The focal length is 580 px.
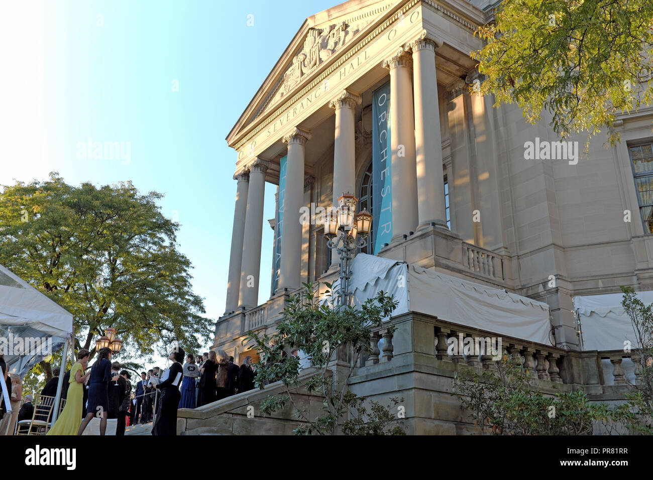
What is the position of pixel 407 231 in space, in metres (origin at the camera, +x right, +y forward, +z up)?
(2.63, 18.84, 0.27)

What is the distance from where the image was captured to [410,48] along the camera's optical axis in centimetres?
2109

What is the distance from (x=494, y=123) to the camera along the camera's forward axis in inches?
821

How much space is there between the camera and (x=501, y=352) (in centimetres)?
1209

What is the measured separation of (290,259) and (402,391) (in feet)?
45.9

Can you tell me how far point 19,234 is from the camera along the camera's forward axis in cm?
2489

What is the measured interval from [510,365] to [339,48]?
17074 millimetres

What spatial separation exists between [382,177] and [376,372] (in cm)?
1087

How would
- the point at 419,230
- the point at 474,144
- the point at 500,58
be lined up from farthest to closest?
the point at 474,144 → the point at 419,230 → the point at 500,58

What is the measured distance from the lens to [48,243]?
25453 millimetres

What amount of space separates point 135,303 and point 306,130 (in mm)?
10968

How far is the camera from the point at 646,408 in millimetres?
9680

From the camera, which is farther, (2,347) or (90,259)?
(90,259)

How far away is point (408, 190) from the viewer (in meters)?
19.7

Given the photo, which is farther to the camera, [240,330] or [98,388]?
[240,330]

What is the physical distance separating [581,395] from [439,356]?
275cm

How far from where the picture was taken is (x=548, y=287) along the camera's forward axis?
57.0 ft

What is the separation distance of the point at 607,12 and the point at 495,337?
22.4 feet

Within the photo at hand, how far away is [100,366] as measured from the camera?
1088 cm

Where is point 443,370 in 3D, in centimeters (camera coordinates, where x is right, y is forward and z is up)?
(223, 1109, -250)

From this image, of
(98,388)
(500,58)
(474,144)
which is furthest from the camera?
(474,144)

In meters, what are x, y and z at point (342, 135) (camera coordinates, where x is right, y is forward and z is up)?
(0.65, 23.19, 4.18)

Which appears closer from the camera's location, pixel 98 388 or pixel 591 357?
pixel 98 388
